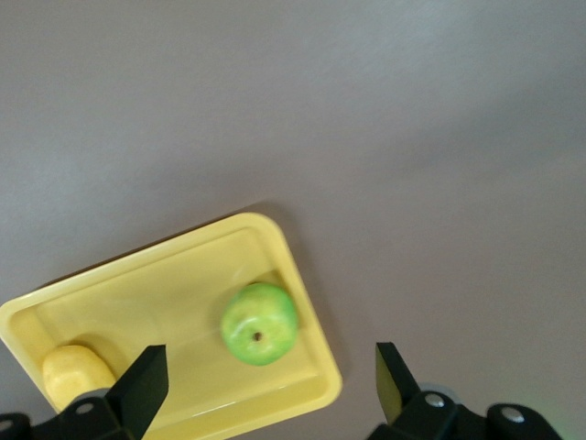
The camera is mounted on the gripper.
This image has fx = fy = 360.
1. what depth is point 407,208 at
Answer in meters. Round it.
Maybe 0.39m.
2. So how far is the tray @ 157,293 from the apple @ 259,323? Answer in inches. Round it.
Roughly 5in in a straight line.
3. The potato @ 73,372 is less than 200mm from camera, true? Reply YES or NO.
NO
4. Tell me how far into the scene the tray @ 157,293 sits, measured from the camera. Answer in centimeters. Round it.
I'd say 40cm.
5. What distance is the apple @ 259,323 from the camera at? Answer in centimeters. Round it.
35cm from the camera.
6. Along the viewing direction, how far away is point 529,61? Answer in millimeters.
348mm from the camera.
